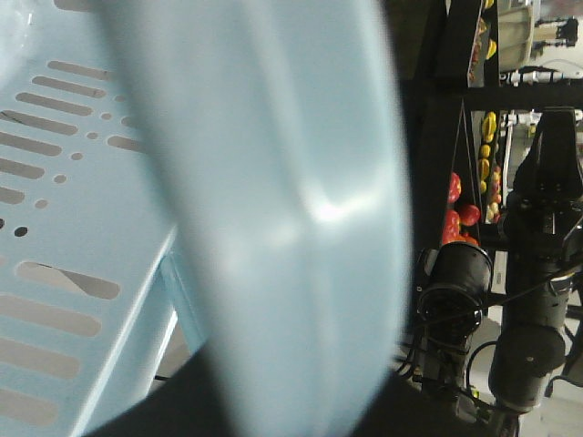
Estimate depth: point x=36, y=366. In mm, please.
Point x=36, y=366 sits 186 millimetres from the camera.
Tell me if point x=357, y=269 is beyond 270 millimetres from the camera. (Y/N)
N
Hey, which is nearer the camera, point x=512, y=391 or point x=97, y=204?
Looking at point x=512, y=391 and point x=97, y=204, what sits nearer the lens is point x=97, y=204.
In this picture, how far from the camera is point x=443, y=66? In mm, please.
From the viewpoint of this photo, point x=443, y=66 is 1502 millimetres away.
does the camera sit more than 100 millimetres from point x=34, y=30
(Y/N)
Y
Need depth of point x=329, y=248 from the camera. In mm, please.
The z-distance from the camera to point x=329, y=248 is 96 millimetres.
